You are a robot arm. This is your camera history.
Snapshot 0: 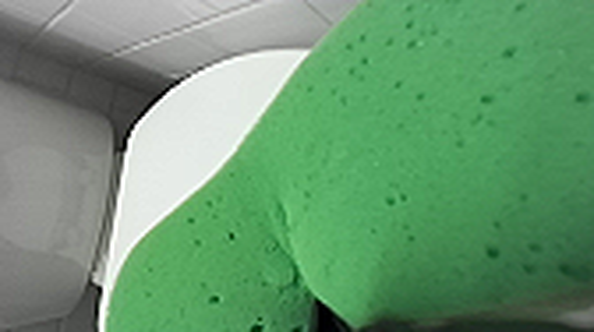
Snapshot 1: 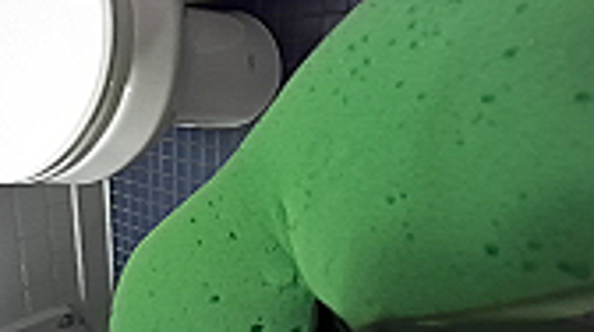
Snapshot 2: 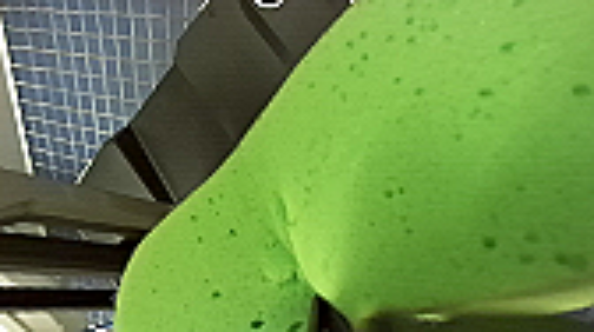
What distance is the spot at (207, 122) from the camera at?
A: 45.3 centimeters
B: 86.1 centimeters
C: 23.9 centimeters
A

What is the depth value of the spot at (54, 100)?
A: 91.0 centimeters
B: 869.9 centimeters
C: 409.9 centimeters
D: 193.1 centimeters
A

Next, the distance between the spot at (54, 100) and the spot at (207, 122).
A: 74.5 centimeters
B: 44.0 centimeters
A

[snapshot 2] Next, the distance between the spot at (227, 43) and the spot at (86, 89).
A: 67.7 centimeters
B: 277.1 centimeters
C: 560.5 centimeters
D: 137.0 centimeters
A

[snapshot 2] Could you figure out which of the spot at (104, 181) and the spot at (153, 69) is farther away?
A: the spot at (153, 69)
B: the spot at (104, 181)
A

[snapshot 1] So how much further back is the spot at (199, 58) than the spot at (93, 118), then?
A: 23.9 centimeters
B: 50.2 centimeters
A

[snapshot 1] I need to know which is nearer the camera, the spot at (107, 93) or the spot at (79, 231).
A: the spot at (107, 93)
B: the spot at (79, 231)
A

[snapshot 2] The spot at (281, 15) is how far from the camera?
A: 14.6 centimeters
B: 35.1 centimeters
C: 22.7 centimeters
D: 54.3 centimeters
B

